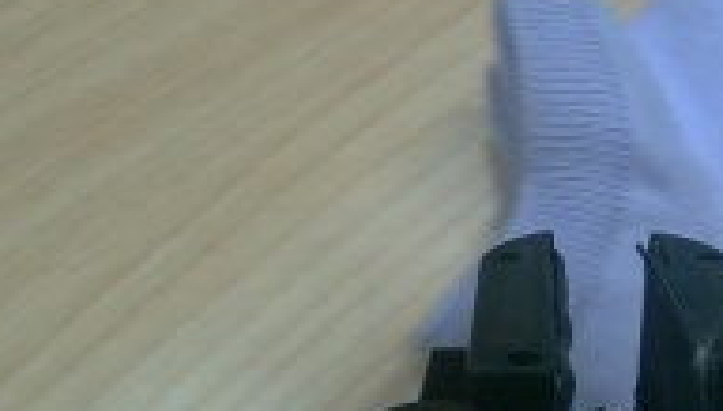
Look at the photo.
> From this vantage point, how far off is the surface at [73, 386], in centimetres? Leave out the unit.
14.8
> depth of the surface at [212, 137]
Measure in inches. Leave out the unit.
6.9
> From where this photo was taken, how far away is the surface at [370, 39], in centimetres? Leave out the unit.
18.3
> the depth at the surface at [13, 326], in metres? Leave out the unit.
0.157
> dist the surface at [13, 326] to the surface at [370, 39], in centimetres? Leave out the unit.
8.9
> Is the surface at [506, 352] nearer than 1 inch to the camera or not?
No
